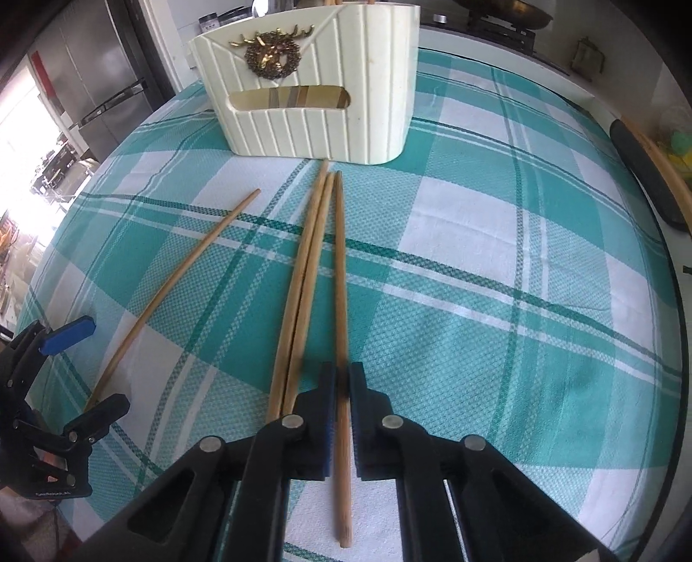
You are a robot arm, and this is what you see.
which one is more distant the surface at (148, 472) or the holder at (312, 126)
the holder at (312, 126)
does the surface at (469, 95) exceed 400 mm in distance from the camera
no
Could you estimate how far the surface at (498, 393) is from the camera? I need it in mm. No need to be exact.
114 mm
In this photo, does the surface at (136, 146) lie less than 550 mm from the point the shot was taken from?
yes
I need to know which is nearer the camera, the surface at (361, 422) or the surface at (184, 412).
the surface at (361, 422)
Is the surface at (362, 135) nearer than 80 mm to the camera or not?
no
